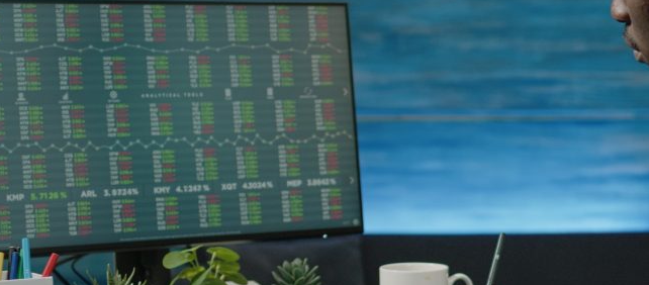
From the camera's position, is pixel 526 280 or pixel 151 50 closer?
pixel 151 50

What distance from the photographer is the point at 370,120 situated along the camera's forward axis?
11.9ft

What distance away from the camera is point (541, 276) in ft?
10.9

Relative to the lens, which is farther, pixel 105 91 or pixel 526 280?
pixel 526 280

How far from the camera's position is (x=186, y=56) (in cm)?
175

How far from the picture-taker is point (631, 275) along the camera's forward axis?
3.34 m

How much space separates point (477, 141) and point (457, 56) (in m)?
0.30

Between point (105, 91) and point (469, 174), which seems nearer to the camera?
point (105, 91)

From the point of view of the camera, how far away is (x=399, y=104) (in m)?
3.62

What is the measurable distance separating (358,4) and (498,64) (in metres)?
0.51

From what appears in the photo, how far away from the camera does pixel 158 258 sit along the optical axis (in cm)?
176

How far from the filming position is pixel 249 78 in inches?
69.7

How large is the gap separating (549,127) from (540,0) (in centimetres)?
43

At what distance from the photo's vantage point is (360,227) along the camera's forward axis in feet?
5.94

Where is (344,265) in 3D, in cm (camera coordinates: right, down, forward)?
(6, 37, 329)

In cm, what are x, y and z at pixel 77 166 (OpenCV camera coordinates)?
(-37, 4, 166)

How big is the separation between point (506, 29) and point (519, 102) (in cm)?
25

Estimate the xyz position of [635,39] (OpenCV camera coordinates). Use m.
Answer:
(0.35, -0.12, 1.19)

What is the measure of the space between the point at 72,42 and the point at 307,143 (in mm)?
406

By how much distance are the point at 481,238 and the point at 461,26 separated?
71 centimetres

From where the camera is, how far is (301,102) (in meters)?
1.80
